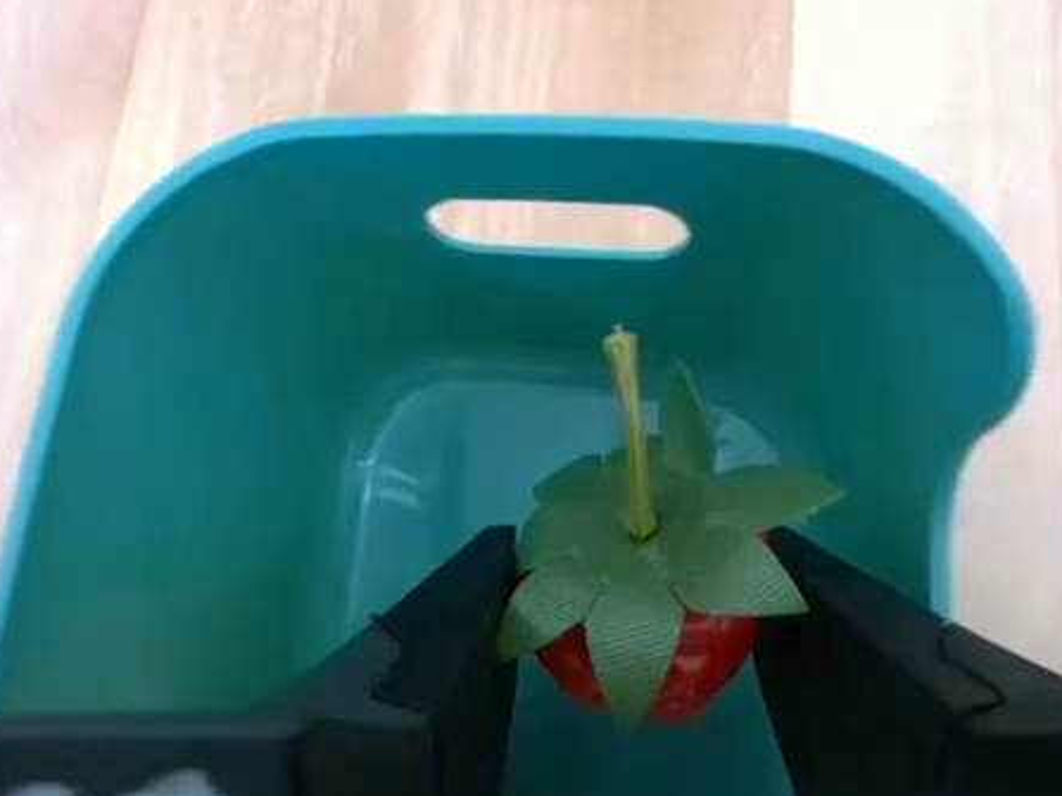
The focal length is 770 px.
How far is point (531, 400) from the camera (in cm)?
13.9
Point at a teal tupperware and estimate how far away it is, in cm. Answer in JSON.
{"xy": [329, 383], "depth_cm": 13.3}
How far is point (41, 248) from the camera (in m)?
0.162
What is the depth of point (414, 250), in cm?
11.1
